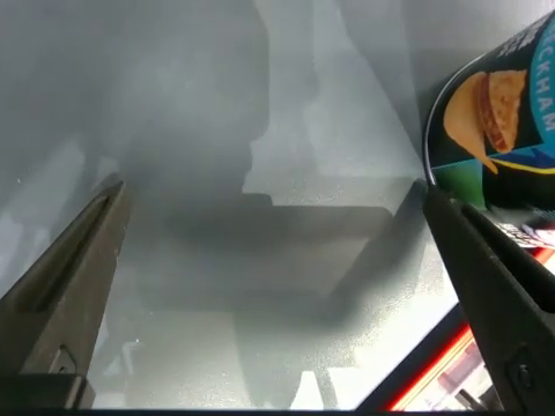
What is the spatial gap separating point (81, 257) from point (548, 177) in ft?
0.381

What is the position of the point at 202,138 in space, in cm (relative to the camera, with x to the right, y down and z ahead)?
(-2.7, -2.6, 13.9)

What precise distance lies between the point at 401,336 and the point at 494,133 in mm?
78

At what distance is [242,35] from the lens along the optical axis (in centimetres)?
14.0

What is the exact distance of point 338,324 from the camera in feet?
0.458

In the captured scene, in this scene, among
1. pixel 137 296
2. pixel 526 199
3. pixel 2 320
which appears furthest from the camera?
pixel 137 296

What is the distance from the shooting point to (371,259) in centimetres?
14.0

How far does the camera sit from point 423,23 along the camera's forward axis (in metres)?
0.141

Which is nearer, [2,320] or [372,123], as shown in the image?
[2,320]

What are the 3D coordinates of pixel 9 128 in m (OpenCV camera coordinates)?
(-0.100, -0.030, 0.136)

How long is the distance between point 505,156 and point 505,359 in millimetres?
52

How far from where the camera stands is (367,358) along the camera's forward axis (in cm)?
14.2

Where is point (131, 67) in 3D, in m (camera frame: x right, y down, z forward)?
(-0.054, -0.052, 0.138)

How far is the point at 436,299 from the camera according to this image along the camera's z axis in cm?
14.5

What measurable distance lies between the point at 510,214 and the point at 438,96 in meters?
0.052

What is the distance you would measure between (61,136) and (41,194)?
23 mm

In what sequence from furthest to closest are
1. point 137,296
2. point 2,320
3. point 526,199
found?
point 137,296, point 526,199, point 2,320

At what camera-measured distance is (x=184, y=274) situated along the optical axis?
13.8 centimetres

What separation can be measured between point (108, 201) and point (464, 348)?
5.25 inches

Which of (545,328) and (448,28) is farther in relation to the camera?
(448,28)

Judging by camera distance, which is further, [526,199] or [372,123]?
[372,123]

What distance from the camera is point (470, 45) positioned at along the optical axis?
0.143 m

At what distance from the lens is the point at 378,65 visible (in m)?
0.141
